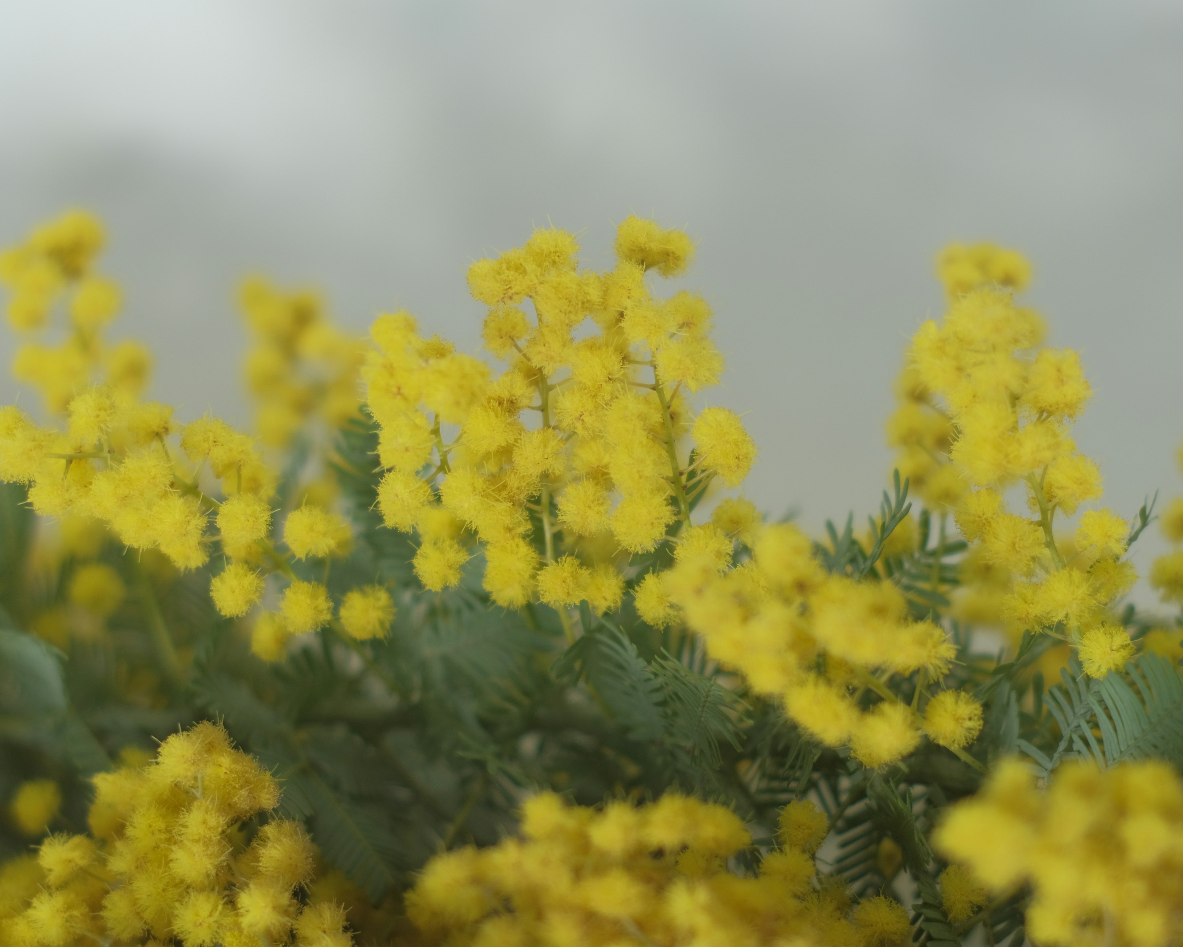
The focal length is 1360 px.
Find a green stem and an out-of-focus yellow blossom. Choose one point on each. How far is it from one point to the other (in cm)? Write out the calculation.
Green stem: pixel (546, 513), depth: about 15.7 cm
Out-of-focus yellow blossom: pixel (1009, 443), depth: about 13.8 cm
Gap across the image: about 4.8 cm
Depth gap = 15.7 - 13.8 = 1.9 cm
Total distance = sqrt(gap across the image^2 + depth gap^2) = sqrt(4.8^2 + 1.9^2) = 5.2 cm
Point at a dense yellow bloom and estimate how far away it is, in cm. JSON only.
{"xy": [579, 431], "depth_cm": 14.9}
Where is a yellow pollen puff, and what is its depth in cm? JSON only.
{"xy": [724, 444], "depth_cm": 14.6}
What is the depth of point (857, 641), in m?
0.12
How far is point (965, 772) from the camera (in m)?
0.16
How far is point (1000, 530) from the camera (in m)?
0.15
